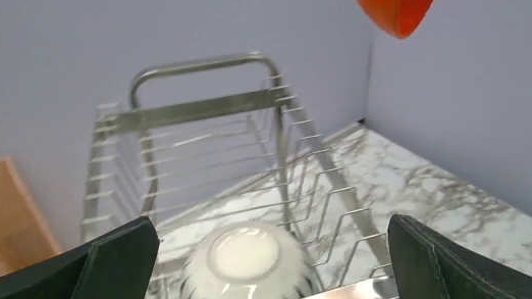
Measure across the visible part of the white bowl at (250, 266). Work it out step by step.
Real size ≈ 9.8 cm
Edge pixels: (179, 285), (303, 250)
Size in pixels = √((303 - 179)² + (285 - 250)²) = 129 px
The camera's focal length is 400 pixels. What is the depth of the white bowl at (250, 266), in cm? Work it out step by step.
Distance = focal length × real size / size in pixels = 400 × 9.8 / 129 = 30.4 cm
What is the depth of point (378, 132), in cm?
114.9
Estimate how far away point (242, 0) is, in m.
0.741
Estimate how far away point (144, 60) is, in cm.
67.6
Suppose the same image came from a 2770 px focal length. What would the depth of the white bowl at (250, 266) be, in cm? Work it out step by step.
Distance = focal length × real size / size in pixels = 2770 × 9.8 / 129 = 210.4 cm
